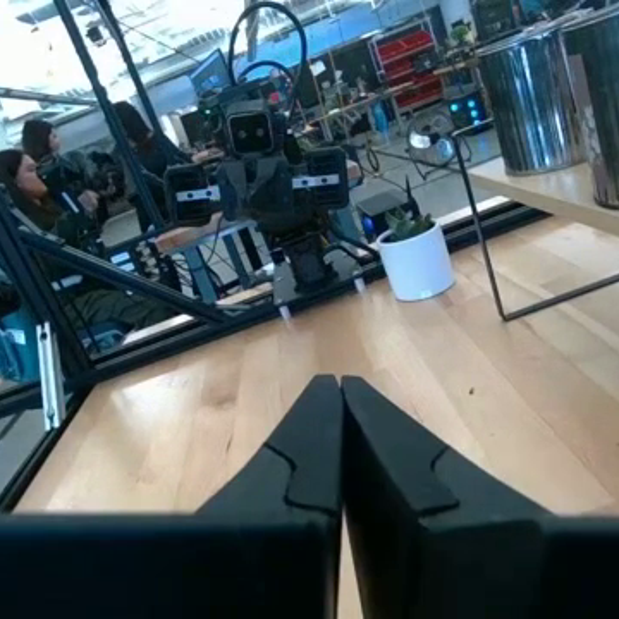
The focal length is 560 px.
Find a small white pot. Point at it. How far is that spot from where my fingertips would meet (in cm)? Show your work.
Where the fingertips would meet: pixel (344, 401), depth ≈ 10.9 cm
Small white pot: pixel (416, 257), depth ≈ 62.4 cm
Ahead = object depth - fingertip depth = 62.4 - 10.9 = 51.5 cm
Right of the fingertips ≈ 13.1 cm
Down from the fingertips ≈ -7.3 cm
Distance = √(ahead² + right² + down²) = √(51.5² + 13.1² + (-7.3)²) = 53.6 cm
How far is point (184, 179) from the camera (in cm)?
59.0
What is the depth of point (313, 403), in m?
0.091
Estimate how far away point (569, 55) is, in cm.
26.3
